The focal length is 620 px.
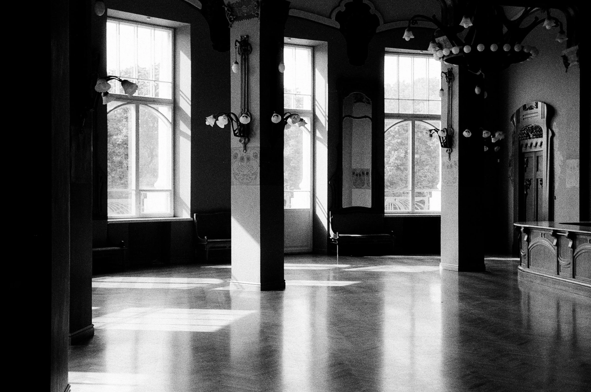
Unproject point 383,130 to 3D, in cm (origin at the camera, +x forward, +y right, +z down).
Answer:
(1353, 192, -144)

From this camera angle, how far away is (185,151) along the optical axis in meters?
11.9

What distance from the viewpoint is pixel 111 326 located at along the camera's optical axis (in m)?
6.42

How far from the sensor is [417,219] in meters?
13.8

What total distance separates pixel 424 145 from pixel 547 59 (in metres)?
3.20

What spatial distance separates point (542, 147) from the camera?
40.7ft

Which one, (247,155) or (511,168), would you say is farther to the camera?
(511,168)

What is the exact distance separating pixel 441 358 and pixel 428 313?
1.91 metres

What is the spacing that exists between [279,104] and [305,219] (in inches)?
199

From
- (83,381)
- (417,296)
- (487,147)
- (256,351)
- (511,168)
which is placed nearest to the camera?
(83,381)

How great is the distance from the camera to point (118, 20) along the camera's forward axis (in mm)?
11267

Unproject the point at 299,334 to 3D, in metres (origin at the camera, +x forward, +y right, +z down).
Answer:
(6.11, 0.03, 1.36)

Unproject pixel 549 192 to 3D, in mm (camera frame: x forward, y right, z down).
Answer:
(12224, 5026, -72)

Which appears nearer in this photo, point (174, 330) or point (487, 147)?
point (174, 330)

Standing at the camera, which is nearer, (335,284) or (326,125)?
(335,284)

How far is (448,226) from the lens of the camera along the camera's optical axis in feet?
35.4

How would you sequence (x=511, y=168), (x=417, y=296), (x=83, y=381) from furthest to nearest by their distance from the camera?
(x=511, y=168) → (x=417, y=296) → (x=83, y=381)

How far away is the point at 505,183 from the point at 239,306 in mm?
8376

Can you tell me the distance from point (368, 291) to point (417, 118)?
6.45 metres

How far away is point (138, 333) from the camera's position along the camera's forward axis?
20.1 feet

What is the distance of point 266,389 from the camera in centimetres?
443

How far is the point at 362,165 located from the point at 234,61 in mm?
5259

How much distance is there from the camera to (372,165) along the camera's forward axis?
526 inches
